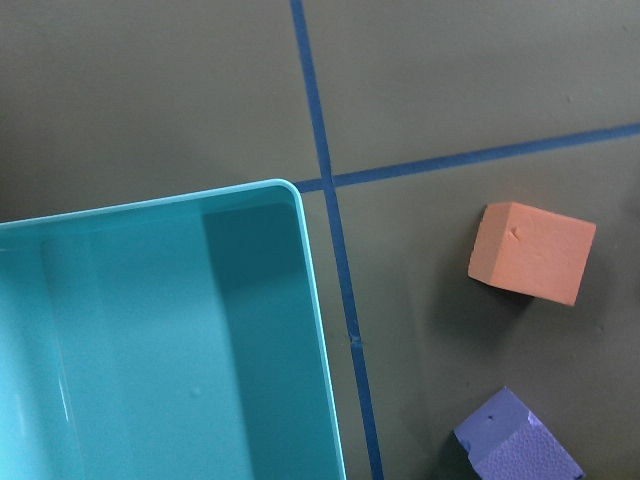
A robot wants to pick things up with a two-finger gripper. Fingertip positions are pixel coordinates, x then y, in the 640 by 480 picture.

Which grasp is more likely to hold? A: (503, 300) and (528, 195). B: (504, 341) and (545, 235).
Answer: A

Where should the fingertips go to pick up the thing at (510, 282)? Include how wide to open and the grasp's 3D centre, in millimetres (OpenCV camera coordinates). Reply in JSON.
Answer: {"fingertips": [[518, 308], [534, 195]], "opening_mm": 89, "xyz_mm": [161, 7, 363]}

